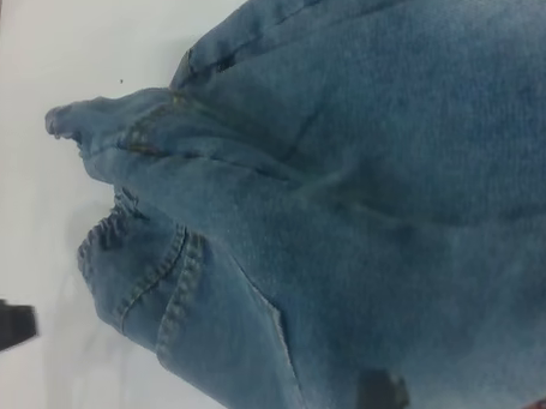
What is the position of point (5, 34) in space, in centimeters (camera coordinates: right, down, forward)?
(-24.4, -15.6, 68.6)

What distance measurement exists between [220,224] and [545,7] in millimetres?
130

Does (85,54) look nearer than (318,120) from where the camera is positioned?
No

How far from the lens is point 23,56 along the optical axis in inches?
25.11

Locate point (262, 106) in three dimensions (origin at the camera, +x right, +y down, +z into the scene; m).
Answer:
(-0.005, -0.042, 0.310)

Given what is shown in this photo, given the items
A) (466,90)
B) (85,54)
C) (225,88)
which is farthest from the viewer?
(85,54)

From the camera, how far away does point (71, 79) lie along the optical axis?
1.770ft

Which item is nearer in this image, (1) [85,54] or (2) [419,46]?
(2) [419,46]

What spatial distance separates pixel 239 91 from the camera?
12.69 inches

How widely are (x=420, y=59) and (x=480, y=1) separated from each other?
1.06 inches

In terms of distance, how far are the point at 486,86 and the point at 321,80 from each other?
0.074 m

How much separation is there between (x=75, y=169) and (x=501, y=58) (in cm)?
38.6

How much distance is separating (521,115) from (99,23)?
1.147 feet

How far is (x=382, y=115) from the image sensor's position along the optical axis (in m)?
0.263

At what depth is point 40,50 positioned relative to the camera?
1.965ft

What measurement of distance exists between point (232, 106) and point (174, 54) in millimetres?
99

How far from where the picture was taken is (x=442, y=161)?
0.792 feet

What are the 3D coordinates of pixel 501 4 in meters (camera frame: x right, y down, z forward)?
(0.071, -0.063, 0.230)

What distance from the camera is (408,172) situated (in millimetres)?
251

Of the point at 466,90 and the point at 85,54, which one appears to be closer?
the point at 466,90

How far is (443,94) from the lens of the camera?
9.58 inches

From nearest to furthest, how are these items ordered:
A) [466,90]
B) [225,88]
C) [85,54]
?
1. [466,90]
2. [225,88]
3. [85,54]

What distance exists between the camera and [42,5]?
0.593 metres
